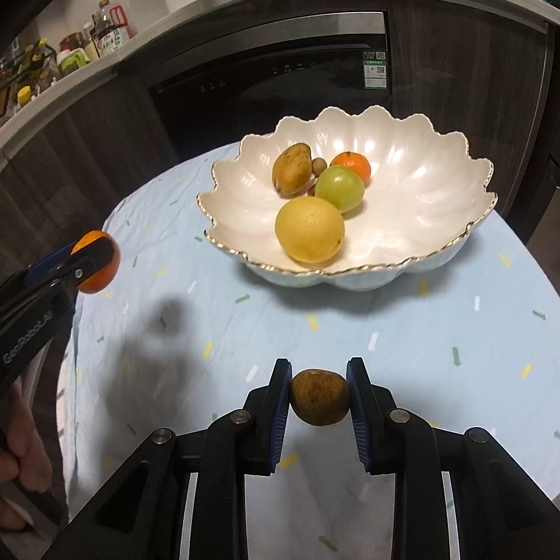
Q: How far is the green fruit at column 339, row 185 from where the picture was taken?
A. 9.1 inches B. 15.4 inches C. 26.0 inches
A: A
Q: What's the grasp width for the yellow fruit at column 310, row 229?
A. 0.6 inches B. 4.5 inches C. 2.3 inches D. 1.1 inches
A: C
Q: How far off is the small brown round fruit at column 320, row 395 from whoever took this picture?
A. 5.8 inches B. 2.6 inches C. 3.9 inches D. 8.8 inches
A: C
